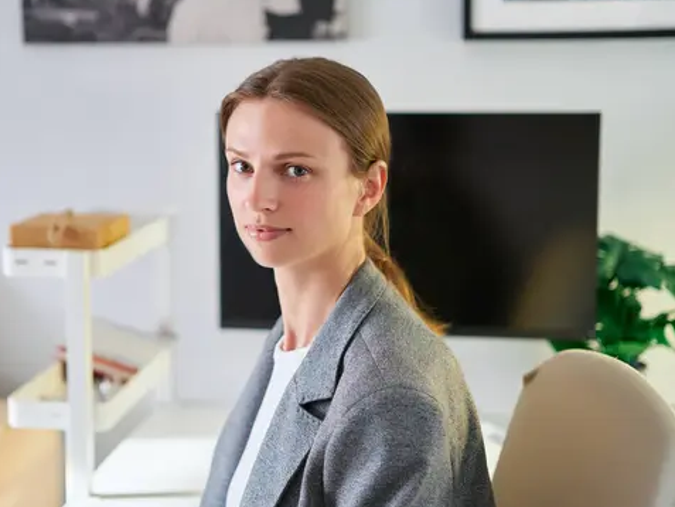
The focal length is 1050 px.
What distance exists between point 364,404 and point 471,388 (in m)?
1.26

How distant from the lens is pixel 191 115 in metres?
2.09

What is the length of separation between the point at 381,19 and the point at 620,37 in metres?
0.45

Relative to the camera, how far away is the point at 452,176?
181cm

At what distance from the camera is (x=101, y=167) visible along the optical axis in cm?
212

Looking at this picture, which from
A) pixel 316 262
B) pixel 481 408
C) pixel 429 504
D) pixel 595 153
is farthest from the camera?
pixel 481 408

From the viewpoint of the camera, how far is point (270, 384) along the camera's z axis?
3.77 feet

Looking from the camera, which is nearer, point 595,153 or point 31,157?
point 595,153

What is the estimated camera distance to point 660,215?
6.67 ft

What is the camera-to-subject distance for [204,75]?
2071 millimetres

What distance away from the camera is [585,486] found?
1.01 metres

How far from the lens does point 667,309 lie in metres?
2.06

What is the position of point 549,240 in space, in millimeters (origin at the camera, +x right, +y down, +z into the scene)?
(364, -23, 1821)

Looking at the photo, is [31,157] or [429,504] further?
[31,157]

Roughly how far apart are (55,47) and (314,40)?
0.52 metres

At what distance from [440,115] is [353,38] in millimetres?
331

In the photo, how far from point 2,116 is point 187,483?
898mm

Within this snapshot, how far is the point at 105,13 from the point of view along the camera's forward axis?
2047 mm

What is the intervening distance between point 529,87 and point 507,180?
0.29 meters

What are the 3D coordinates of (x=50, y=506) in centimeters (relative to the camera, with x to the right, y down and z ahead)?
(-55, 49, 202)

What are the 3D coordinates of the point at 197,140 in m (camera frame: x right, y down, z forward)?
(-0.28, -0.22, 2.10)

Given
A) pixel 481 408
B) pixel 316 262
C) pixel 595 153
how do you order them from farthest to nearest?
pixel 481 408
pixel 595 153
pixel 316 262

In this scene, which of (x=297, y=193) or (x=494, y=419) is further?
(x=494, y=419)
